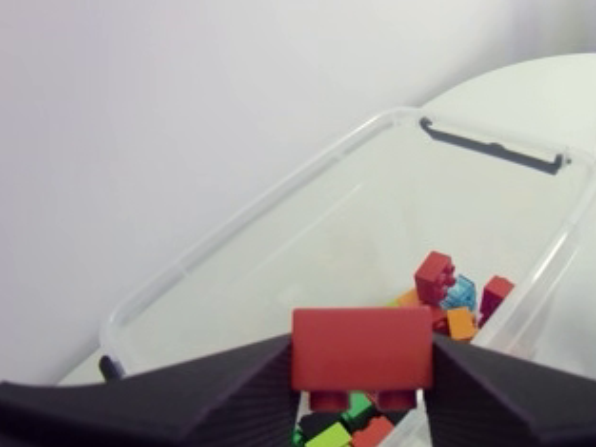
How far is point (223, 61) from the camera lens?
1.623 ft

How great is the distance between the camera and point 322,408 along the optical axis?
0.10 meters

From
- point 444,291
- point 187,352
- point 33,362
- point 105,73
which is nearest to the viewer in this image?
point 187,352

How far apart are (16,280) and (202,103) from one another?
0.31m

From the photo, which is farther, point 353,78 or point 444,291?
point 353,78

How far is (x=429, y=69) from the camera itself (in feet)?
2.35

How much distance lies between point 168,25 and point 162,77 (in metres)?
0.06

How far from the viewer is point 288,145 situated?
1.961ft

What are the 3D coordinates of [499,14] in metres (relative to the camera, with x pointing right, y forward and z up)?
(0.422, 0.782, 0.461)

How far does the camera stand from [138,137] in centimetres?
46.5

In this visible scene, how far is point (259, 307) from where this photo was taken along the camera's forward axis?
307 millimetres

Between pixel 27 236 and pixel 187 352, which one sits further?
pixel 27 236

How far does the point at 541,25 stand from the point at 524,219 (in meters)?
0.92

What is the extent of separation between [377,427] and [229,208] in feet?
1.20

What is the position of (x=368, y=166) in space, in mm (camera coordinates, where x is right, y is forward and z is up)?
(55, 335, 45)

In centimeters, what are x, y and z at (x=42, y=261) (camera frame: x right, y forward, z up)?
(-29.8, 43.8, -4.2)

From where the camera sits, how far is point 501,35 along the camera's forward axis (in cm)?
80.7

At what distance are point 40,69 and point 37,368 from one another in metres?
0.36

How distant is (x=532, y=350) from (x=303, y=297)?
19.2 cm

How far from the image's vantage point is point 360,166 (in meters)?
0.33

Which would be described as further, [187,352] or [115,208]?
[115,208]

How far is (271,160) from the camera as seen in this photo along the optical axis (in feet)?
1.94

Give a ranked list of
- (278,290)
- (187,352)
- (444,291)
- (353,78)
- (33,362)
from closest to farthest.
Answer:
(187,352)
(278,290)
(444,291)
(33,362)
(353,78)
